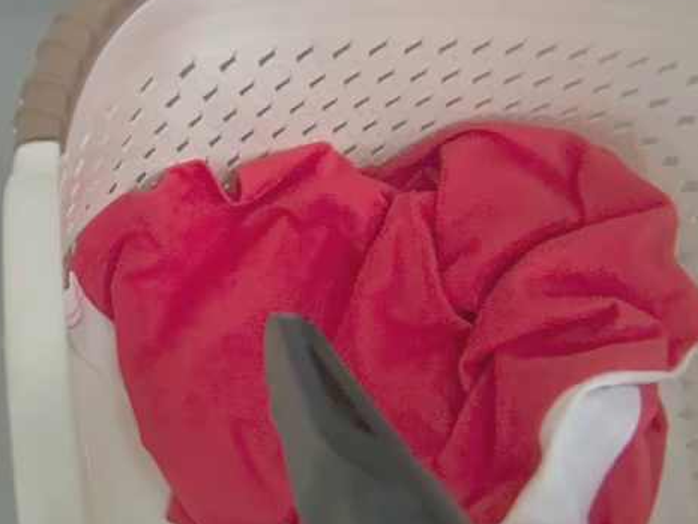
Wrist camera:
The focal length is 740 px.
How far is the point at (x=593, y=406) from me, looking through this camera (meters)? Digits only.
0.250
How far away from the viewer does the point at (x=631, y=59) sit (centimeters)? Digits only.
28.4
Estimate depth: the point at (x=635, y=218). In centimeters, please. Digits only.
29.0
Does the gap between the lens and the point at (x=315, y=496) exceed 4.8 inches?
Nope
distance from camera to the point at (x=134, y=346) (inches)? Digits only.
10.6
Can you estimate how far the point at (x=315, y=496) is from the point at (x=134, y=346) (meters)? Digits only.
0.196
